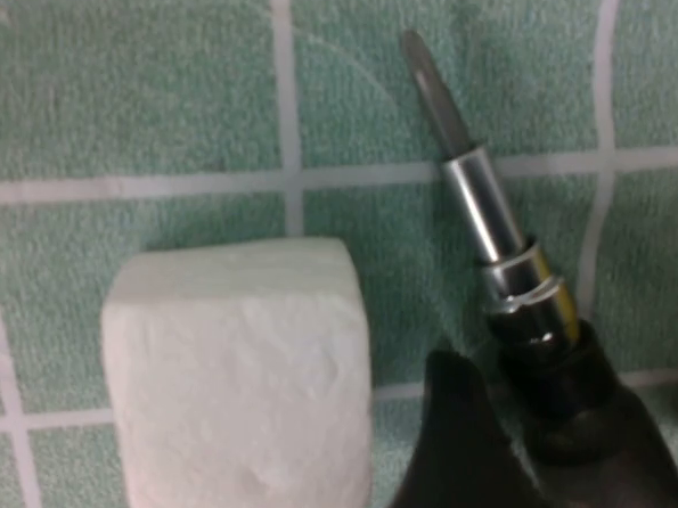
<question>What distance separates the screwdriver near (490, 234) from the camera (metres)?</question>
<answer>Close to 0.108 m.</answer>
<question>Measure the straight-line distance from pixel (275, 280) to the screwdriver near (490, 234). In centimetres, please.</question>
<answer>It comes to 3.7 cm.</answer>
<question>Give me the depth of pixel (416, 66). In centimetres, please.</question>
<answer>It's about 10.3 cm away.</answer>
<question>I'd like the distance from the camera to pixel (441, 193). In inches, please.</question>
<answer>Looks like 4.4 in.</answer>
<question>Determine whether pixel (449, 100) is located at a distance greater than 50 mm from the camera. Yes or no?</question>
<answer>Yes</answer>
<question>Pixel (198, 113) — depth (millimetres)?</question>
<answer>It's roughly 103 mm from the lens.</answer>
